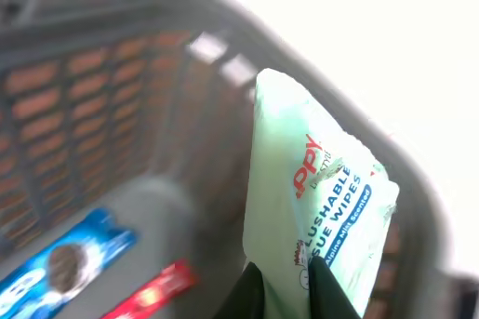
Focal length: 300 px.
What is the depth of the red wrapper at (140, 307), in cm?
31.1
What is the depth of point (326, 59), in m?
0.52
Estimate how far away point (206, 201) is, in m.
0.40
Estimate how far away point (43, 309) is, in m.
0.27
